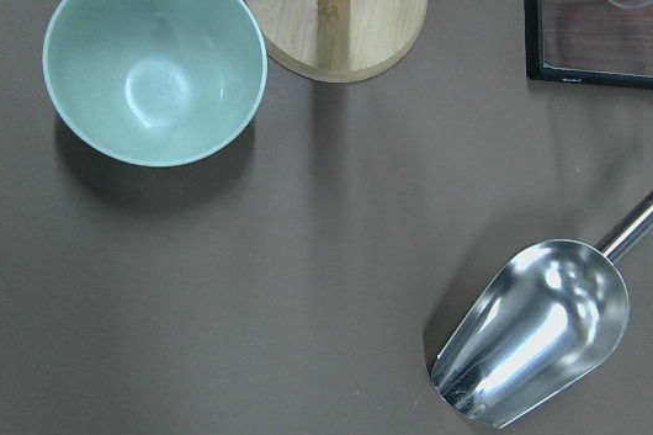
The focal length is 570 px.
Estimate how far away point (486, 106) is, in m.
0.450
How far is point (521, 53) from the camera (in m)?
0.462
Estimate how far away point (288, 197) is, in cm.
41.2
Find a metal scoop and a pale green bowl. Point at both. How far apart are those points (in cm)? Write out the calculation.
Metal scoop: pixel (550, 317), depth ≈ 41.5 cm
Pale green bowl: pixel (155, 56), depth ≈ 39.8 cm
Gap across the image ≈ 33.8 cm
Depth gap = 41.5 − 39.8 = 1.7 cm
Total distance = √(gap across the image² + depth gap²) = √(33.8² + 1.7²) = 33.8 cm
